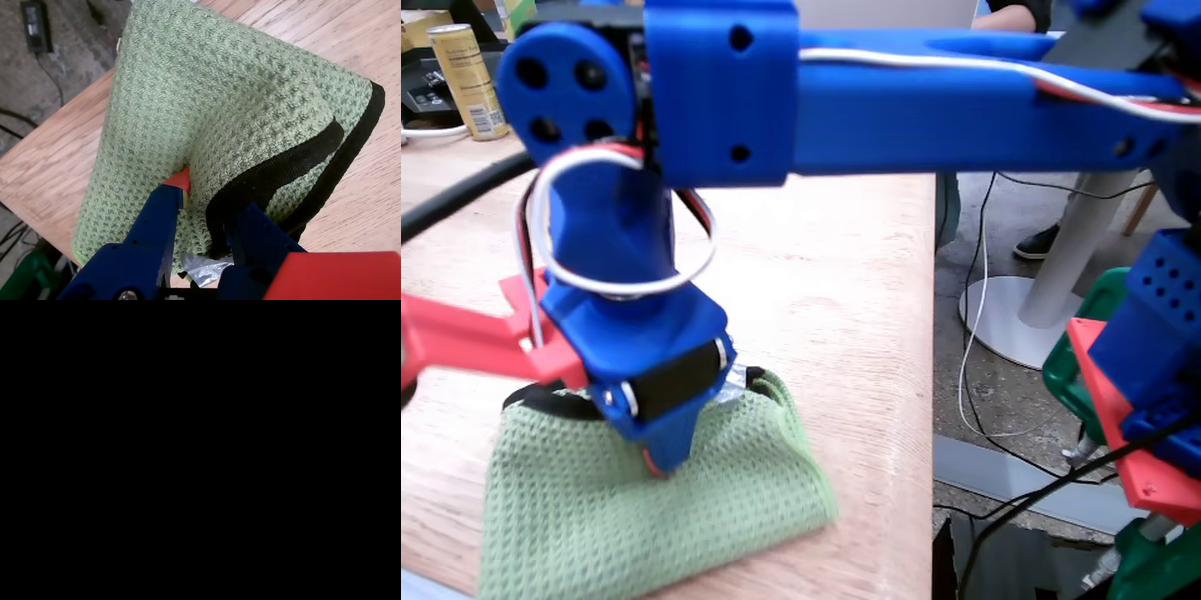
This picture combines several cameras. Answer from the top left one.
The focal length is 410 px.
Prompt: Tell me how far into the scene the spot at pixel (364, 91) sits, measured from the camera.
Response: About 18.5 cm.

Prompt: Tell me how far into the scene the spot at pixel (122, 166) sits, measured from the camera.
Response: About 20.6 cm.

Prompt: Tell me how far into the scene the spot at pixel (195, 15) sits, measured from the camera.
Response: About 18.2 cm.

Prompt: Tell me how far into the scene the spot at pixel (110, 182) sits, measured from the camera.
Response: About 20.8 cm.

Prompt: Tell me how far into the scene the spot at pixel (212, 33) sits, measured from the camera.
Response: About 18.0 cm.

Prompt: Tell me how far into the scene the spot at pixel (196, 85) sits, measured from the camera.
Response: About 19.0 cm.

